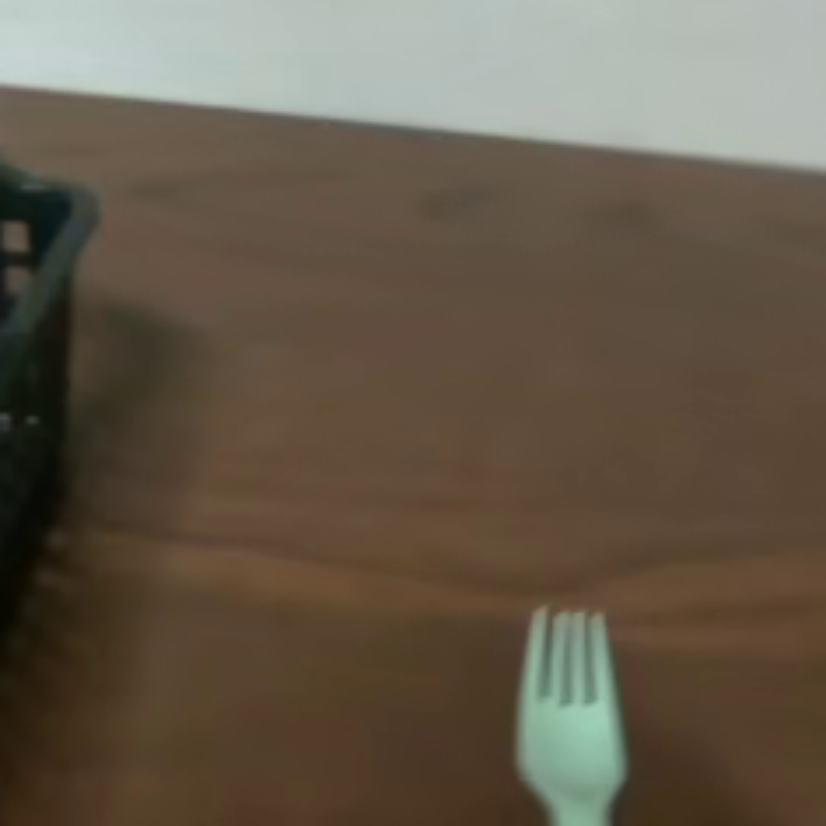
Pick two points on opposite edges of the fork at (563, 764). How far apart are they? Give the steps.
True size ≈ 2.6 cm
Endpoints: (519, 764), (624, 764)
Size in pixels = 624 − 519 = 105 px
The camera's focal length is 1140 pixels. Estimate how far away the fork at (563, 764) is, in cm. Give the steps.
Distance from the camera = focal length × true size ÷ size in pixels = 1140 × 2.6 ÷ 105 = 28.2 cm
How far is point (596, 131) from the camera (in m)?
0.610
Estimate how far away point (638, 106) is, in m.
0.602
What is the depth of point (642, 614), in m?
0.330
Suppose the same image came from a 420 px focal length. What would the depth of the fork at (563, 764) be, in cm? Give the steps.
Distance from the camera = focal length × true size ÷ size in pixels = 420 × 2.6 ÷ 105 = 10.4 cm
